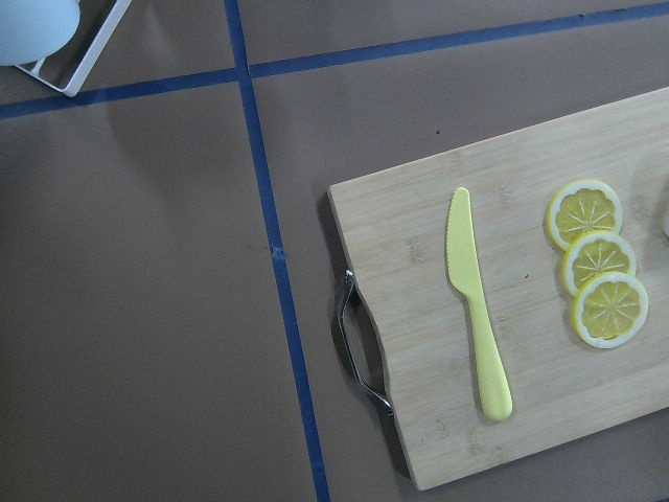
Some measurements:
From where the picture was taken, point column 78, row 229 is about 350 millimeters away.
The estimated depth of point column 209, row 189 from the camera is 358 millimeters.
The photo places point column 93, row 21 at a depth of 347 millimeters.
